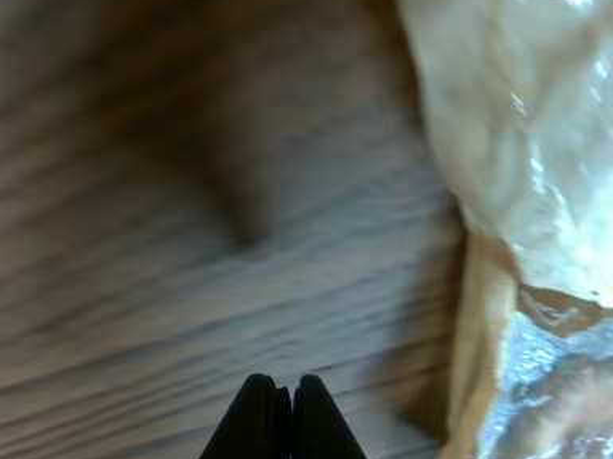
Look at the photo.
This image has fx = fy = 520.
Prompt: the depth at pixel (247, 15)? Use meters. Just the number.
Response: 0.09

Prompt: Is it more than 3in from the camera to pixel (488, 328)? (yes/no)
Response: Yes.

